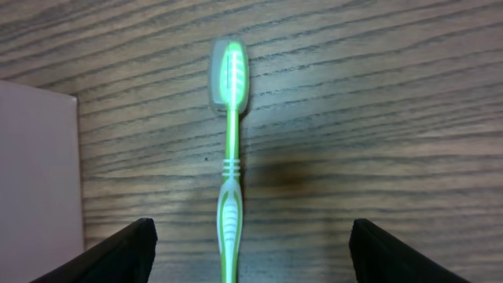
<question>How far do I shift left or right to line up with the green toothbrush?</question>
<answer>0.010 meters left</answer>
<question>What's the range from the camera to the green toothbrush?</question>
<answer>0.120 meters</answer>
